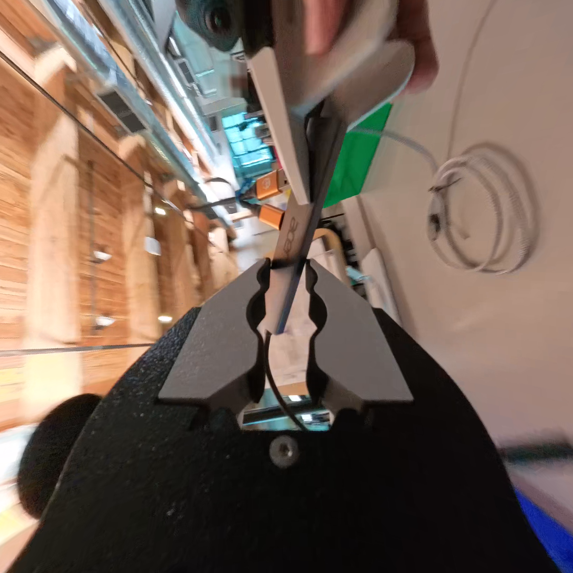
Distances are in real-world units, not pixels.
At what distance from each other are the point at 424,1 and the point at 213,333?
0.167 m

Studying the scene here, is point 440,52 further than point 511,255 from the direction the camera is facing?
Yes

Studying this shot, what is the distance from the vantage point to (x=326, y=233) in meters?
0.520

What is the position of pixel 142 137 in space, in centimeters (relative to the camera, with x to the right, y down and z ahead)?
(-251.7, -260.5, 419.3)

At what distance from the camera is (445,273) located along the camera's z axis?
294mm

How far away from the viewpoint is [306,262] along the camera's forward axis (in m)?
0.133

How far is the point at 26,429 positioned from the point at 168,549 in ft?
7.346

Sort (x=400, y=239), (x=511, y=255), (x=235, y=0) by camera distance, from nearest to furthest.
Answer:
1. (x=235, y=0)
2. (x=511, y=255)
3. (x=400, y=239)

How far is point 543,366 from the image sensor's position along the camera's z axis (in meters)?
0.191

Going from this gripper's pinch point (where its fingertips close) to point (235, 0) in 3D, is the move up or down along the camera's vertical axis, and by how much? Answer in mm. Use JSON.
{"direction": "up", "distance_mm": 103}

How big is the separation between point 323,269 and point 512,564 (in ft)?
0.332

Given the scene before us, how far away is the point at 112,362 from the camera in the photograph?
3.039 meters

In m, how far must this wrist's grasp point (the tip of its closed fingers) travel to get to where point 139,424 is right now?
0.112

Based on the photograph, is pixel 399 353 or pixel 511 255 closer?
pixel 399 353

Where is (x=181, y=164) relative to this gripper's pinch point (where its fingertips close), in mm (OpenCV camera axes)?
(-1944, -2238, 4289)

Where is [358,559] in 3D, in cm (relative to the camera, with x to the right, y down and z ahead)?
(1.1, 4.3, 3.8)

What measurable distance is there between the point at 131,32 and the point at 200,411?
6702mm

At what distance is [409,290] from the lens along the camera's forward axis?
1.332ft

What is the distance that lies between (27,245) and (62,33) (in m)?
2.217

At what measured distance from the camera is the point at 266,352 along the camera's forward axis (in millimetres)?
176

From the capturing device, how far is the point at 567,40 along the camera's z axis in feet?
0.428

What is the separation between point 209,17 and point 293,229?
0.531 feet

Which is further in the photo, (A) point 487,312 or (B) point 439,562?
(A) point 487,312

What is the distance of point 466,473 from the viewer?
0.164 ft

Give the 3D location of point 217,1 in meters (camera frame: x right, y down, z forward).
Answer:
(-0.045, -0.185, 0.157)

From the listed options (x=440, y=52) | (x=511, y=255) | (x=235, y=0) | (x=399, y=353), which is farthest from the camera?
(x=440, y=52)

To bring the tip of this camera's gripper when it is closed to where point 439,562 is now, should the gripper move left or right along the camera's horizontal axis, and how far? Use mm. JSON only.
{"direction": "right", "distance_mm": 24}
